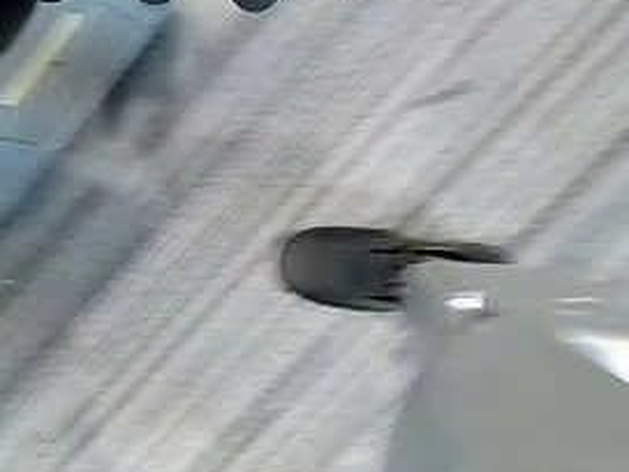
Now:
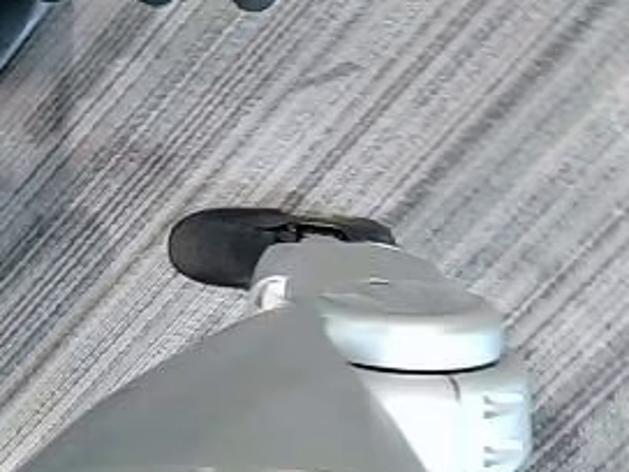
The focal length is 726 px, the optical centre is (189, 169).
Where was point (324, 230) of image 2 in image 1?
[444, 253]
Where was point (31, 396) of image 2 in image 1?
[134, 410]
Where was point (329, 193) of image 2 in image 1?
[448, 215]
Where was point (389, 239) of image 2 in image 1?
[513, 266]
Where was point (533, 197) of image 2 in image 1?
out of view
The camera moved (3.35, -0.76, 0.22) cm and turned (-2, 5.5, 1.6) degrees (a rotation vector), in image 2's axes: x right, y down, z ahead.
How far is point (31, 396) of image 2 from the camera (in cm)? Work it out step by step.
Same point in image 1: (134, 410)
Lens distortion: small
Corrected for the turn = (134, 410) rotated by (2, -5.5, -1.6) degrees = (71, 387)
Shift in x = 71 - 31 = 40 px
Pixels from centre = 71 - 189 = -118 px
Depth = (focal length * move right - pixels from centre * move ahead) / shift = (726 * 3.35 - (-118) * 0.22) / 40 = (2432.1 - (-25.96)) / 40 = 2458.06 / 40 = 61.5 cm
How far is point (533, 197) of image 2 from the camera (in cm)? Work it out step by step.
Same point in image 1: out of view, so can't triangulate
Depth by eye ≈ 54.0 cm
